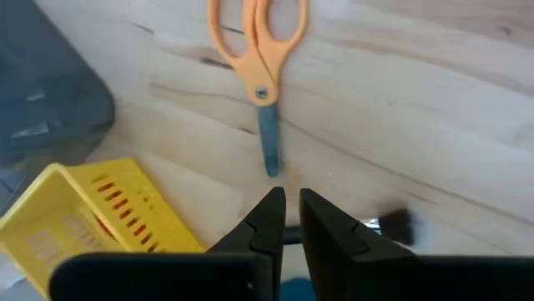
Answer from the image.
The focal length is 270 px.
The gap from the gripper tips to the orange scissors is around 0.083 meters.
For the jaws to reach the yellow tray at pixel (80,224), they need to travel 0.178 meters left, 0.089 meters down and 0.107 meters forward.
